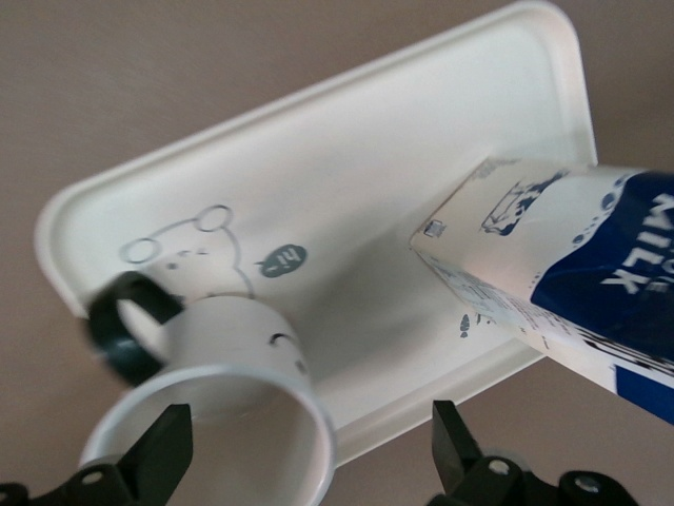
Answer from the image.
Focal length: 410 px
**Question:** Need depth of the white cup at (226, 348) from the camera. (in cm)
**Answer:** 16.8cm

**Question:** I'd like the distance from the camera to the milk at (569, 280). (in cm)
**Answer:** 14.2cm

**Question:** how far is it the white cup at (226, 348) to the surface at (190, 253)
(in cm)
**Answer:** 7.3cm

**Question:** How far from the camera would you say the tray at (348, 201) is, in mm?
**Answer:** 233mm

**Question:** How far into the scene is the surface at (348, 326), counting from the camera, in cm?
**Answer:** 25.4cm

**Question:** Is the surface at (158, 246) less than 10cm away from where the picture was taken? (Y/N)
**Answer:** N

